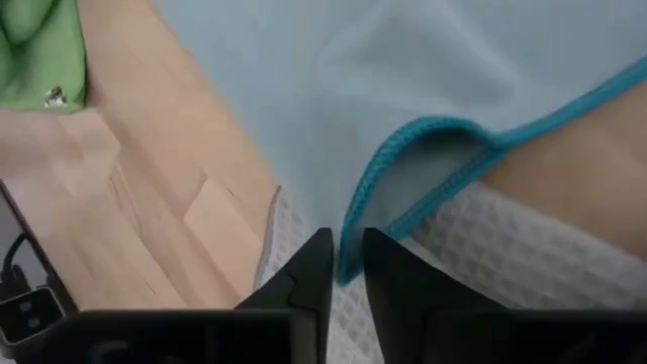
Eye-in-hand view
<question>Can you see the grey towel? (yes/no)</question>
<answer>Yes.</answer>
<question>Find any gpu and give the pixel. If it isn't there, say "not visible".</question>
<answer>not visible</answer>
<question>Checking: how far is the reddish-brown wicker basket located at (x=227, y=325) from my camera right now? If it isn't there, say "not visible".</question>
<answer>not visible</answer>
